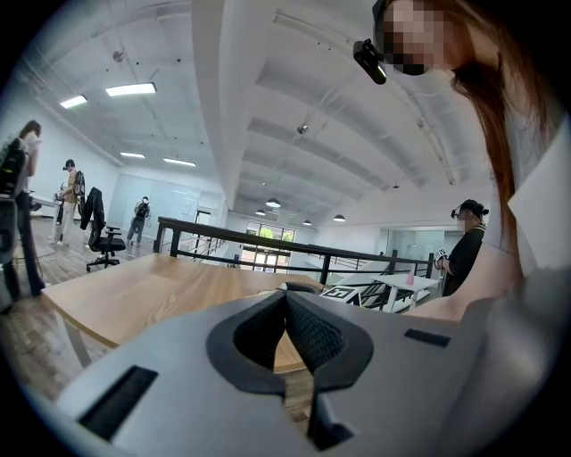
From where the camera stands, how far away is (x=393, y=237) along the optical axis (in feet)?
17.73

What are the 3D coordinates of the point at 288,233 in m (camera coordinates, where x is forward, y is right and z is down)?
(7.472, 0.171, 0.372)

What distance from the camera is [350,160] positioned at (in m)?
3.98

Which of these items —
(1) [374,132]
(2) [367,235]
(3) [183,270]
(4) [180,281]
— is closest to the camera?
(4) [180,281]

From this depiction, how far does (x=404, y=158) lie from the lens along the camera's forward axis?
2886mm

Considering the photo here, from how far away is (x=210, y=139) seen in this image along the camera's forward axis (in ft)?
5.12

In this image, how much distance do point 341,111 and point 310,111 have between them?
664mm

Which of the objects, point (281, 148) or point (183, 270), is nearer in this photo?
point (183, 270)

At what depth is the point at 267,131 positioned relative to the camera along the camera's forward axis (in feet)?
10.55

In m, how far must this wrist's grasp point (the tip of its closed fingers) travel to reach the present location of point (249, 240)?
0.99

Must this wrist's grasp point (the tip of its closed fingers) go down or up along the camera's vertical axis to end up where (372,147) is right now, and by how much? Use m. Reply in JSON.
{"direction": "up", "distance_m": 2.216}

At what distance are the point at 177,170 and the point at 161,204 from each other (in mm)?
1641

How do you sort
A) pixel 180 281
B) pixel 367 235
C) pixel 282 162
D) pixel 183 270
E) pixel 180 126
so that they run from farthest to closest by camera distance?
1. pixel 367 235
2. pixel 282 162
3. pixel 180 126
4. pixel 183 270
5. pixel 180 281

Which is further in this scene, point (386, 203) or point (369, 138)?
point (386, 203)

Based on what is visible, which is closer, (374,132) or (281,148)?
(374,132)

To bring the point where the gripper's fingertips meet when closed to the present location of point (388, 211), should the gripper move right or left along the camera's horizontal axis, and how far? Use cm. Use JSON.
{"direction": "right", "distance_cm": 426.1}

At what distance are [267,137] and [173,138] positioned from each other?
3.44m

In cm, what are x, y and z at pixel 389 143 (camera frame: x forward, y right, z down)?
(260.3, 263.7, -212.4)

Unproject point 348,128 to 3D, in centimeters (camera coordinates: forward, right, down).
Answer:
(241.6, 137.6, -216.5)

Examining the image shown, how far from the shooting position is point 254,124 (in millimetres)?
3063

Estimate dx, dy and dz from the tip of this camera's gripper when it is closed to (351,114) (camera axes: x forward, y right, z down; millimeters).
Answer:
(2073, 1385, -2410)

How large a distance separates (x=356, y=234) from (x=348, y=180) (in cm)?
254.7

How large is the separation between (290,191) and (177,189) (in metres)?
5.23

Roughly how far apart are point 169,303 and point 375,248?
6.46 meters

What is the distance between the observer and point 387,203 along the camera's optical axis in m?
4.86

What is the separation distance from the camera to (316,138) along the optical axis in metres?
3.28

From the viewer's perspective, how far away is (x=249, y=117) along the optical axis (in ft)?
8.73
